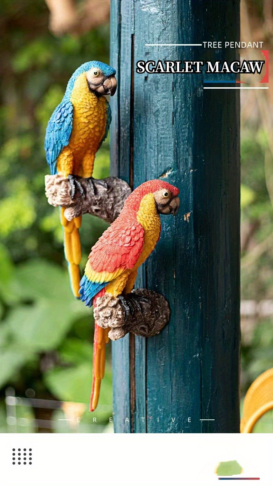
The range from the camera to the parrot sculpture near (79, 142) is 913 millimetres.
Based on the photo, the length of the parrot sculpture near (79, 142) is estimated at 295 millimetres.
